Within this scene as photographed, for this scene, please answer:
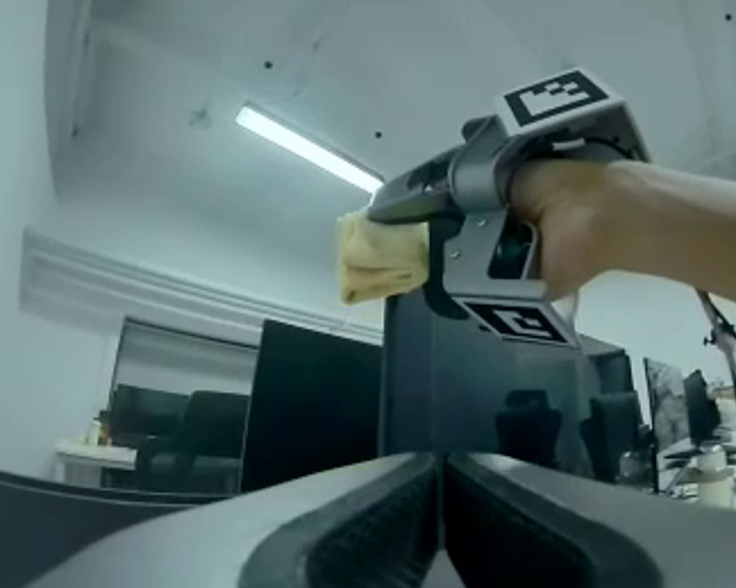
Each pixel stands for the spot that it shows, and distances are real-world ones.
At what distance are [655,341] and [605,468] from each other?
3.899 meters

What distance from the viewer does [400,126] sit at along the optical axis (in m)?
2.831

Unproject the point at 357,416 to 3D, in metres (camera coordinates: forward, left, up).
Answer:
(0.525, 0.019, -0.191)

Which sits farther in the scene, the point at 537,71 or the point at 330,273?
the point at 330,273

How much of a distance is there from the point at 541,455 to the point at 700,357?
13.403ft

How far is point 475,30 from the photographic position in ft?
6.371

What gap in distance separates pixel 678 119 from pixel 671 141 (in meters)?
0.293

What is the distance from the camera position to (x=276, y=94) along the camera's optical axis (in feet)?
8.493

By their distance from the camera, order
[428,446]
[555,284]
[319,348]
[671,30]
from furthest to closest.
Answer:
[671,30] > [319,348] > [428,446] > [555,284]

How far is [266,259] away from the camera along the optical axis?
3549mm

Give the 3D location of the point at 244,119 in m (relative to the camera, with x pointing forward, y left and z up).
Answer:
(2.129, 0.858, 1.150)

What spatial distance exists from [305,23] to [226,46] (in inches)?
25.53

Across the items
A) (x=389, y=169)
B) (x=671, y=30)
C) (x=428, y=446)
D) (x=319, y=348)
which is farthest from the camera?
(x=389, y=169)

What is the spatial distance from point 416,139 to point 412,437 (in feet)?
10.258

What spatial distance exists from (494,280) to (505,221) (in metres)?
0.035

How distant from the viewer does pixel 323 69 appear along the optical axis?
2.380m

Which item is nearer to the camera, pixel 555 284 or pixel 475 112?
pixel 555 284

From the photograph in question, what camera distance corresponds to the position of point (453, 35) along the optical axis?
2.019 metres

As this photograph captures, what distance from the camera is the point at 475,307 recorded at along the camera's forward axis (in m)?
0.158

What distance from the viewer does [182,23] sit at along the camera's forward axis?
201.6 cm

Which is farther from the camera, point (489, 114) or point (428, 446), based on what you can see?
point (489, 114)

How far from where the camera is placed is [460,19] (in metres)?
1.885

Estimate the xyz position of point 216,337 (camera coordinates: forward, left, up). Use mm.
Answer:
(3407, 1523, -435)
